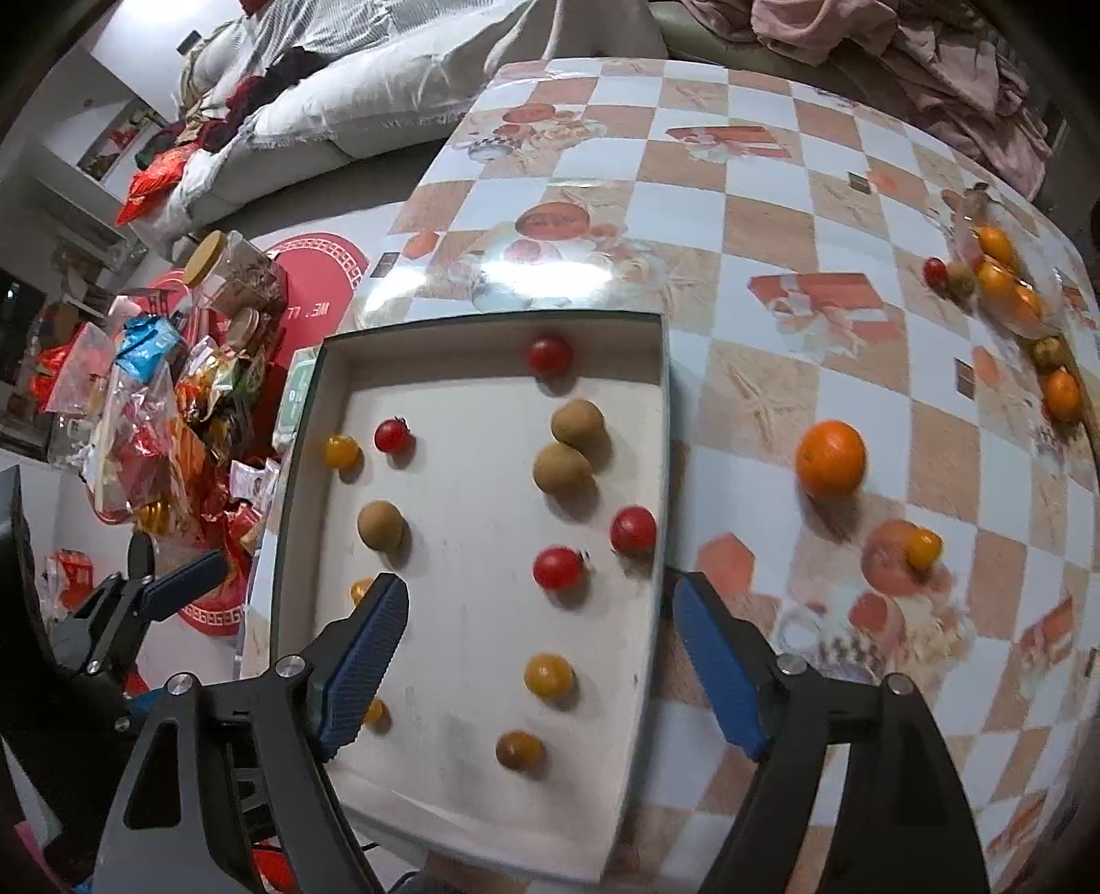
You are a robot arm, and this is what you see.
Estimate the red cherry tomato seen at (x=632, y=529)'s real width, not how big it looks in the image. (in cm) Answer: It's about 2cm across.
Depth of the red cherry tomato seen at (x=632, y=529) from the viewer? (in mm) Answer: The camera is 185mm from the red cherry tomato seen at (x=632, y=529).
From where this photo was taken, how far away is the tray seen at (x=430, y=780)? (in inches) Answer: Looks like 8in.
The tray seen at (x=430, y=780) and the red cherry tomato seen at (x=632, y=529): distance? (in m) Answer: Roughly 0.19m.
